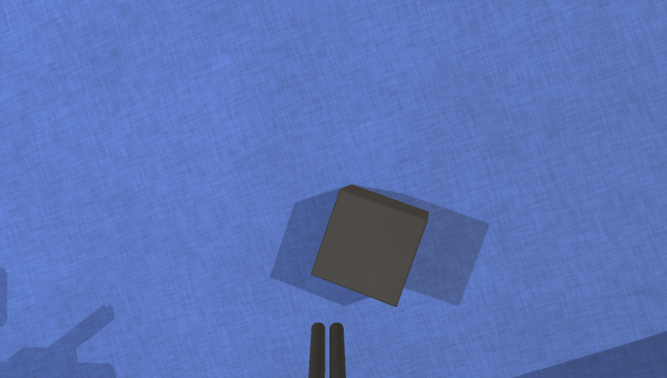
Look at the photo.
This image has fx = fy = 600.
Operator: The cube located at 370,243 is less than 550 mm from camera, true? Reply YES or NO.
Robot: YES
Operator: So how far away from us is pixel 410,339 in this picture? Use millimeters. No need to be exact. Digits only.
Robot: 362
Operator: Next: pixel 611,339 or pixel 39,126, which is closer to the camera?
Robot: pixel 611,339
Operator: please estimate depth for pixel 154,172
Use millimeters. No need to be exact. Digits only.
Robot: 383
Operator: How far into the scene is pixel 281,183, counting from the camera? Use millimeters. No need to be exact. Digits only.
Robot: 370
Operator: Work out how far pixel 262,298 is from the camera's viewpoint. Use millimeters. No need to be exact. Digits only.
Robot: 376
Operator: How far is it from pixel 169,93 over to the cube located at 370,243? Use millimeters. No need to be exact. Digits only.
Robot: 165
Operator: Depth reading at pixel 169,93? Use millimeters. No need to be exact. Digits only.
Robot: 378
